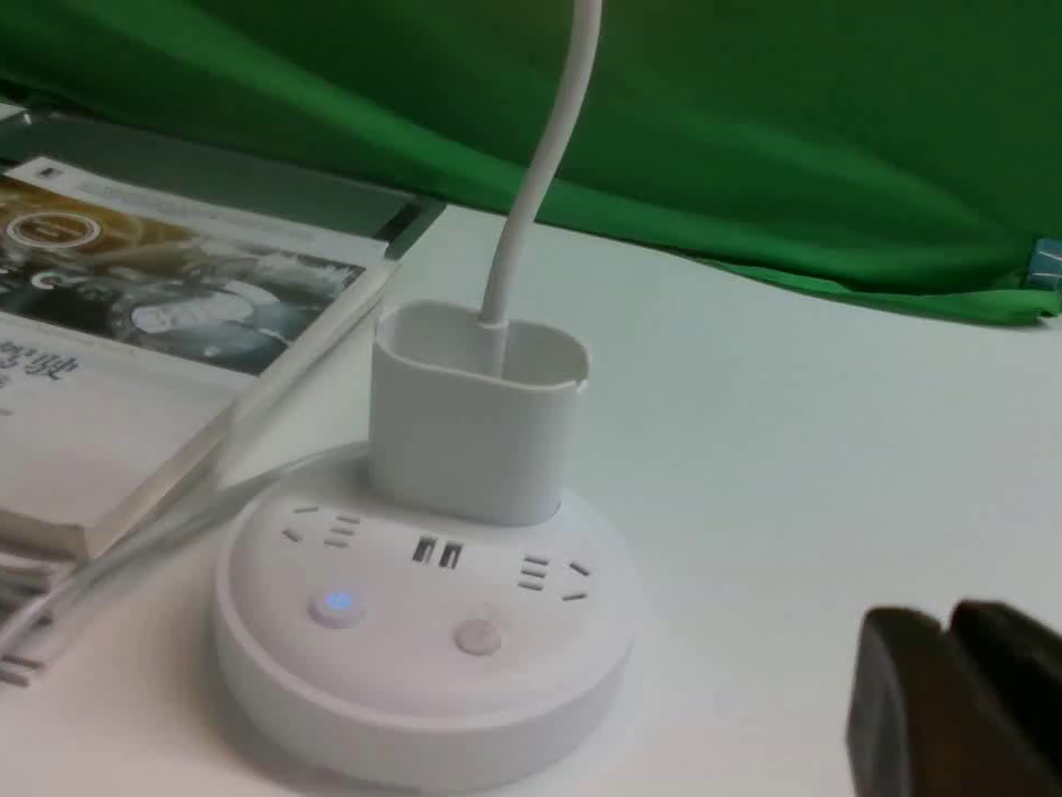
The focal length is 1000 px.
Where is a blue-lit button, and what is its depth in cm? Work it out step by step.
Pixel: (335, 607)
Opposite edges: (309, 609), (363, 609)
Size in the image = 363 - 309 = 54 px
True size: about 1.5 cm
Distance from the camera = focal length * true size / size in the image = 1000 * 1.5 / 54 = 27.8 cm
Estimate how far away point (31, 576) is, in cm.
29.4
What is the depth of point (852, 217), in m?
0.638
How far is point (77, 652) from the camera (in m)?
0.301
